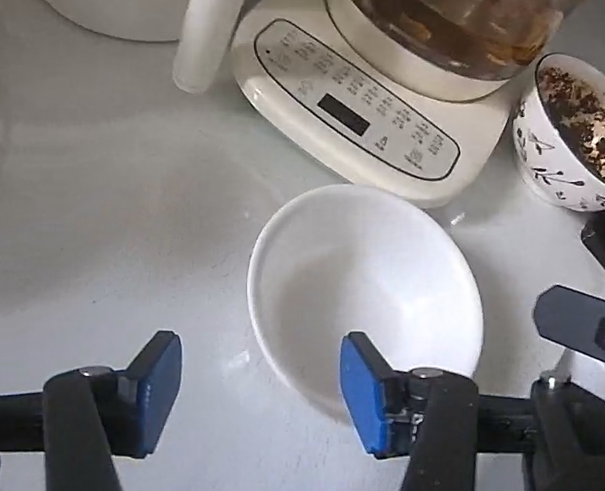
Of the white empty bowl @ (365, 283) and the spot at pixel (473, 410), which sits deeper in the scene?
My answer is the white empty bowl @ (365, 283).
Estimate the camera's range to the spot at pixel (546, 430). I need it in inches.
About 3.3 inches.
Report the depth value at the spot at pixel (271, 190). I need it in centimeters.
32.5 centimeters from the camera.
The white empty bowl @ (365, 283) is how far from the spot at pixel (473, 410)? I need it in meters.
Around 0.211 meters, point to point.
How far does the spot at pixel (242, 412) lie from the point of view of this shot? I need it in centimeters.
Roughly 26.7 centimeters.
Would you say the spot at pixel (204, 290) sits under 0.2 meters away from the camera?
no
